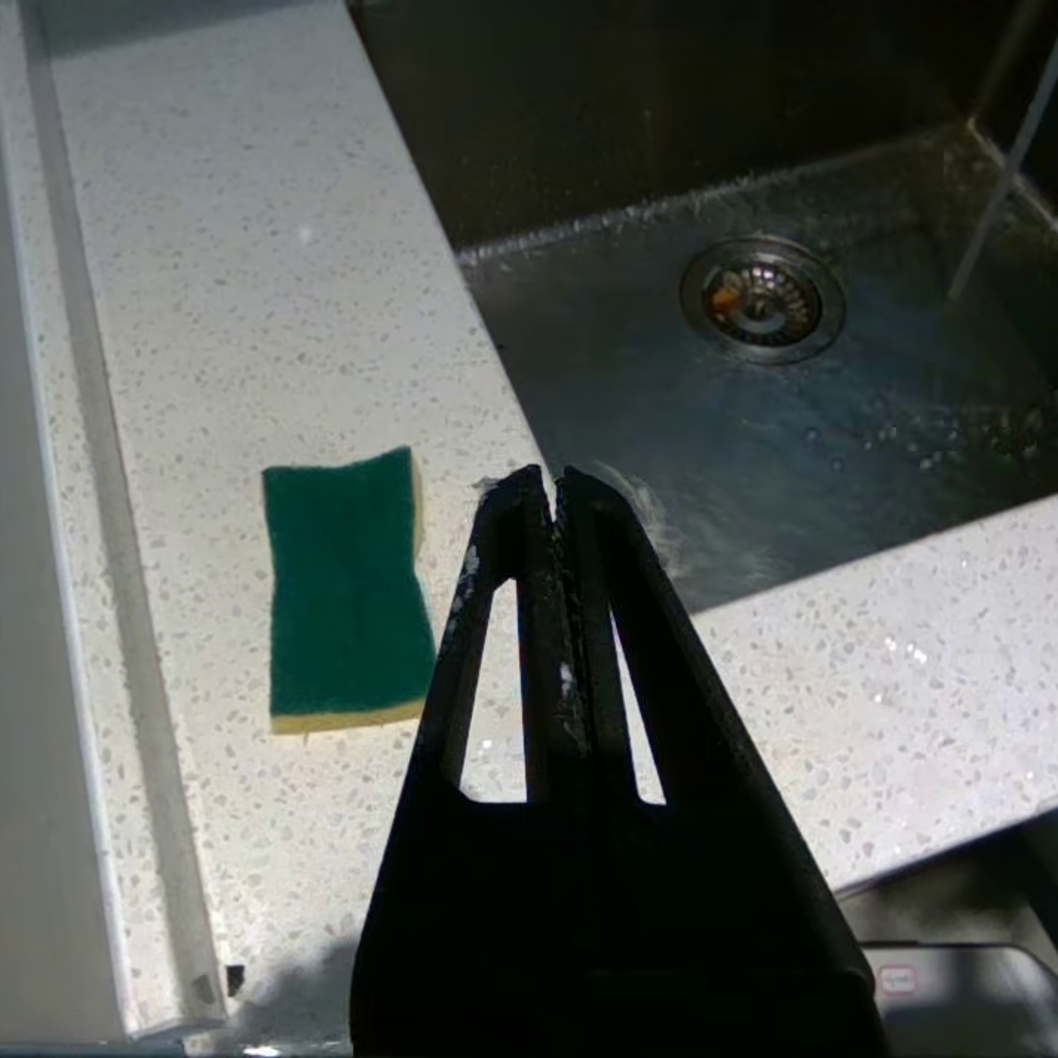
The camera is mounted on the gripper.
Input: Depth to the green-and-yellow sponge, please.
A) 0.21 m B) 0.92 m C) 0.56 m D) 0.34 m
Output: D
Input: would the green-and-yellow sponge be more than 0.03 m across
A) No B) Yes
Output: B
